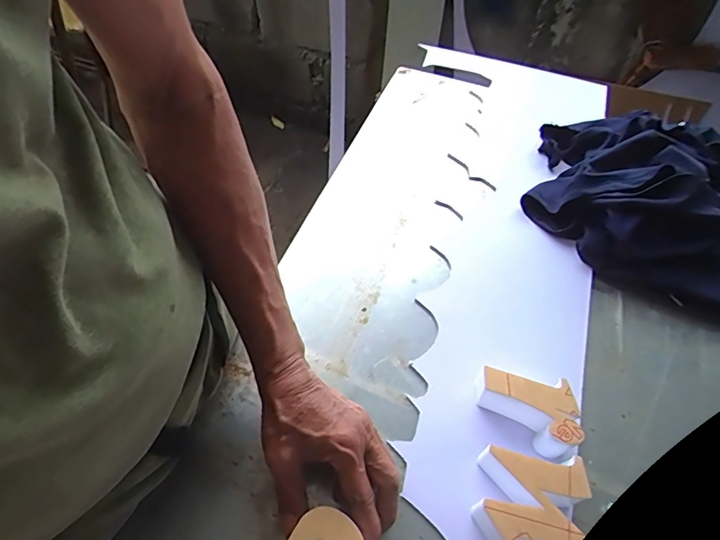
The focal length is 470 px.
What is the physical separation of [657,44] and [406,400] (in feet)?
4.162

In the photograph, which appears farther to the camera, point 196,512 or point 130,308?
point 196,512

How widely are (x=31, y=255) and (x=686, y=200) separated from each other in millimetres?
623

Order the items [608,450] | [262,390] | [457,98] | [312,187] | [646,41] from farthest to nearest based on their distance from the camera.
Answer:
[312,187] → [646,41] → [457,98] → [608,450] → [262,390]

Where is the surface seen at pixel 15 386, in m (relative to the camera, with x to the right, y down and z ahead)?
(-0.156, 0.053, 0.215)

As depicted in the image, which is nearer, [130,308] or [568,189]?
[130,308]

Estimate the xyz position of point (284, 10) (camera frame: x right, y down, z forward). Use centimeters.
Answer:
(-23.5, -80.6, 149.6)

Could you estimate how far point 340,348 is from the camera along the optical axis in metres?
0.489

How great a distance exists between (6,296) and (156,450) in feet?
0.603

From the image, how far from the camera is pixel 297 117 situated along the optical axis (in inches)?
69.49

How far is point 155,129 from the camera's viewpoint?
33.1 cm

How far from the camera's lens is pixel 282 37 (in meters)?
1.579

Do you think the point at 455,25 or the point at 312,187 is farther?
the point at 312,187

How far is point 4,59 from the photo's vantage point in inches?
7.10

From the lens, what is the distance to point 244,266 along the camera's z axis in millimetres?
373

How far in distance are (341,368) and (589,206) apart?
0.356 meters

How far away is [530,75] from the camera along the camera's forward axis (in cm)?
81.2

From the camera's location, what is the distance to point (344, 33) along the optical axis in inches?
55.24

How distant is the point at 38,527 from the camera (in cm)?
26.3

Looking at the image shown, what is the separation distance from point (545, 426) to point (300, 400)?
22.3 centimetres

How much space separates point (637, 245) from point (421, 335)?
277mm

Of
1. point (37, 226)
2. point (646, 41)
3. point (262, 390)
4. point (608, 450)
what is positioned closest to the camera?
point (37, 226)

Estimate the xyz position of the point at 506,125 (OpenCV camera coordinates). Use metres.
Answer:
(0.224, -0.221, 0.725)
